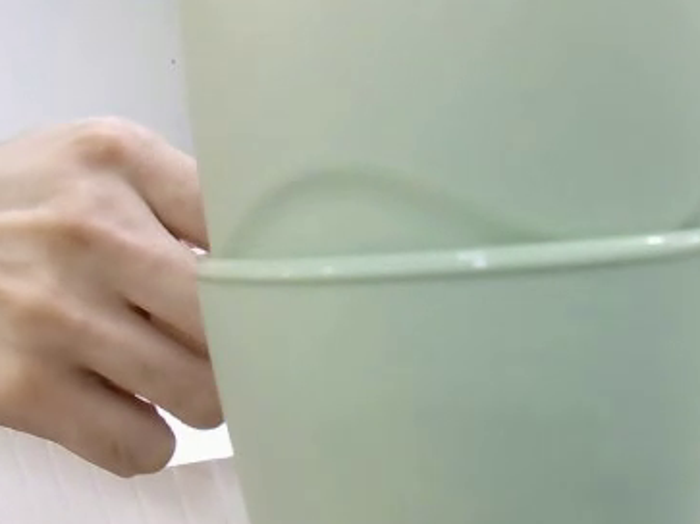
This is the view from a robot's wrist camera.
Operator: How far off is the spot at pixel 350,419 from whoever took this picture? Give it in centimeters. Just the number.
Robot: 7.0
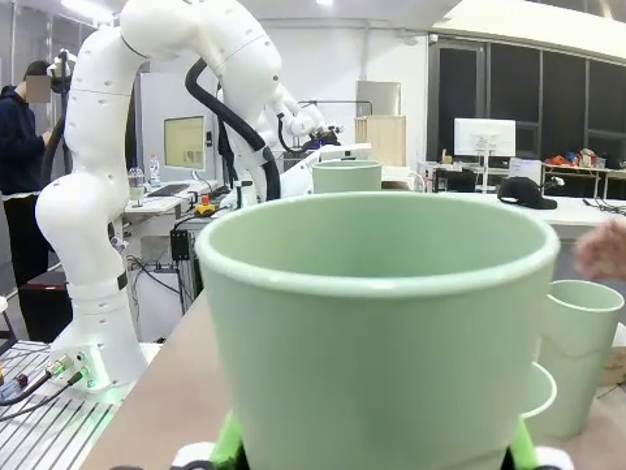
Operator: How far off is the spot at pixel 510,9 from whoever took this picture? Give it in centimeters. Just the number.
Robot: 457.8
